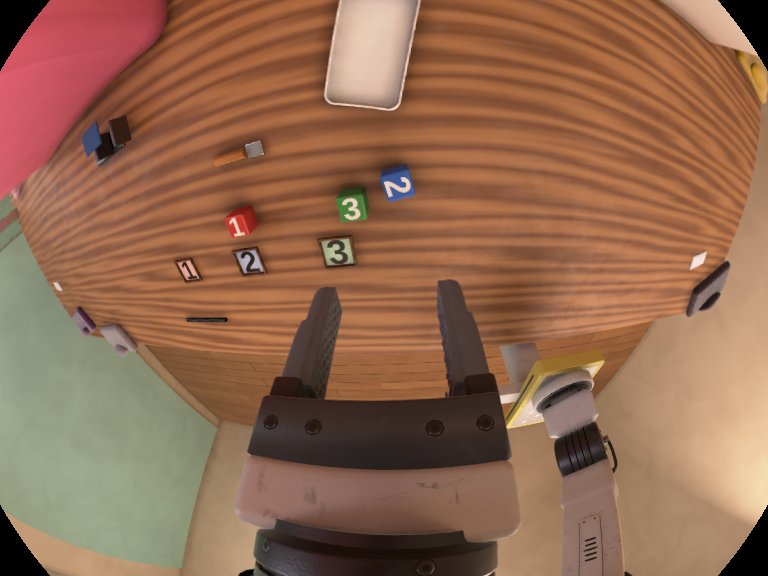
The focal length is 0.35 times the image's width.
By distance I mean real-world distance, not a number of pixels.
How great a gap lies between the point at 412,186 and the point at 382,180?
0.041 m

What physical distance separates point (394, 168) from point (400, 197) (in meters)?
0.044

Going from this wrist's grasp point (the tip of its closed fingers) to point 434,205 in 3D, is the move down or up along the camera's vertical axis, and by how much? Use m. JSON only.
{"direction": "up", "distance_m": 0.131}

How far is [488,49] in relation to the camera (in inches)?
9.22

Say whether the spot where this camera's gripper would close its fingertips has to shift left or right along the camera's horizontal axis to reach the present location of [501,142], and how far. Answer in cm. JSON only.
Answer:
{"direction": "right", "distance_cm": 16.9}

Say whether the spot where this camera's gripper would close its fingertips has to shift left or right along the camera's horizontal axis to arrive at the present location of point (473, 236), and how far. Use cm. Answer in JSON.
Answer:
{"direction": "right", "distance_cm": 14.8}

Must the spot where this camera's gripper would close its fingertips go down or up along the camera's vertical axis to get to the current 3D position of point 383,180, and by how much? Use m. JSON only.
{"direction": "up", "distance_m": 0.146}

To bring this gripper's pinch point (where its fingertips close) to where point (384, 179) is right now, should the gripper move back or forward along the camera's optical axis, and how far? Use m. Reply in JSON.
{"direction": "forward", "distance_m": 0.201}

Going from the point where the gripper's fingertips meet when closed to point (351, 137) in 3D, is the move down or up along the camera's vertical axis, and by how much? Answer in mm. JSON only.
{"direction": "up", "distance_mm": 215}

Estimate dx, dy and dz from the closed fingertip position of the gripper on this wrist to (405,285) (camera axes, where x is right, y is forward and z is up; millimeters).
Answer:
(38, 361, 9)

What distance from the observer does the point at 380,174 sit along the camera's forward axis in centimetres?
36.4

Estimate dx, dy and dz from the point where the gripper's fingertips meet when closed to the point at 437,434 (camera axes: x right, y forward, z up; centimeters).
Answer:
(1.1, -7.3, -3.2)

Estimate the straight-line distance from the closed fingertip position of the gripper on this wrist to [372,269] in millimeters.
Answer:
344

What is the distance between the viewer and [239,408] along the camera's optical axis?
299.1 cm

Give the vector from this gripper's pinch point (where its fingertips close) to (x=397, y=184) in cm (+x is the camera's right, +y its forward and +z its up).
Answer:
(1.6, 20.4, 14.1)

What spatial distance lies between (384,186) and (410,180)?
0.036m

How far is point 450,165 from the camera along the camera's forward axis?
13.77 inches

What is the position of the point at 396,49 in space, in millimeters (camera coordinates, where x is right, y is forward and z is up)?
(16, 245, 308)

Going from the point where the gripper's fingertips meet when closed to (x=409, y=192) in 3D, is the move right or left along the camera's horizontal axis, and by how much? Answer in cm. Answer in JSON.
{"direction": "right", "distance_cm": 3.3}

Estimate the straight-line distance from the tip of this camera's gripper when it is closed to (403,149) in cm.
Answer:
29.0
